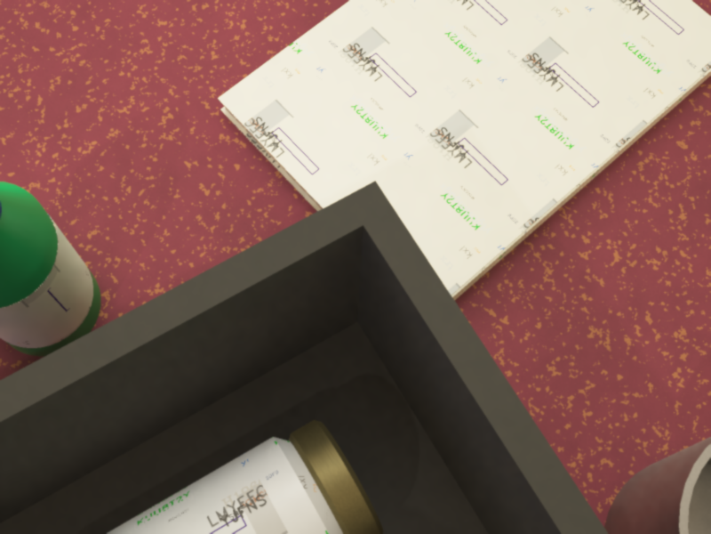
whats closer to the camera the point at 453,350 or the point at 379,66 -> point at 453,350
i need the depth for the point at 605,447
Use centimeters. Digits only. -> 42.0
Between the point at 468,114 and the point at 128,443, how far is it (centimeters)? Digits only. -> 22.9
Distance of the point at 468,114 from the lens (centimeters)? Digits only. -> 46.5
